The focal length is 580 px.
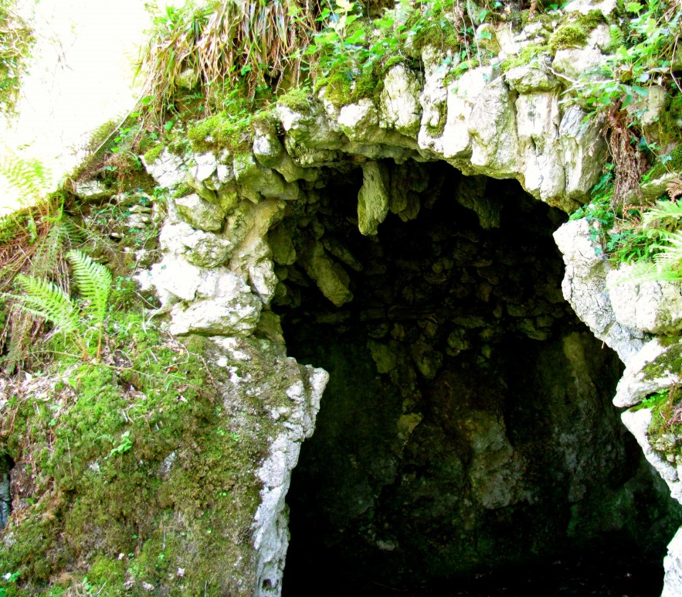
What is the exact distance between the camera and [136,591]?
3.04 meters

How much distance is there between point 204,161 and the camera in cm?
371

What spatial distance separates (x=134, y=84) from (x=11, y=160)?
103cm

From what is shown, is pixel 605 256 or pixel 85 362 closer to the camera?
pixel 605 256

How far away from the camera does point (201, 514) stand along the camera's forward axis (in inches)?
127

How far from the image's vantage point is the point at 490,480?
6786 millimetres

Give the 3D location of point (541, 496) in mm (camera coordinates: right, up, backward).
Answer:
(2334, -2308, -6800)

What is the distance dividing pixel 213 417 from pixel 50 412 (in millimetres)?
951

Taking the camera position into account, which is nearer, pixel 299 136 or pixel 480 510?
pixel 299 136

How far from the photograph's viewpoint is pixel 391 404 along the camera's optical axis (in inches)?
268

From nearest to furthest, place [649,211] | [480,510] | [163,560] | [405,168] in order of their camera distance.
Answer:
[649,211] < [163,560] < [405,168] < [480,510]

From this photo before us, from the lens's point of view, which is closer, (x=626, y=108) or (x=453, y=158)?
(x=626, y=108)

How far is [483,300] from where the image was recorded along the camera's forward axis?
21.5 feet

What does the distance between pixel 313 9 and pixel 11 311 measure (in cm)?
276

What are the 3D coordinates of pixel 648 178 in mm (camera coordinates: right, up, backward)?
(1382, 540, -2586)

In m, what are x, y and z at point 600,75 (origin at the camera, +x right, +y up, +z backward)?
(1.16, 1.00, -2.58)

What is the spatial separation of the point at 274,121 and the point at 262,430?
1879mm

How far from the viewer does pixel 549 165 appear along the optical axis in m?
2.89

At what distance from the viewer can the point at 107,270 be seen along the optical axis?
12.9 feet

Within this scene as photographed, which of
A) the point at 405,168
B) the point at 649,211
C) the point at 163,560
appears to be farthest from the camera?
the point at 405,168

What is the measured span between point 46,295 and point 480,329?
478cm

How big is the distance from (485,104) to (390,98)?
22.7 inches

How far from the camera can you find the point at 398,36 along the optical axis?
124 inches
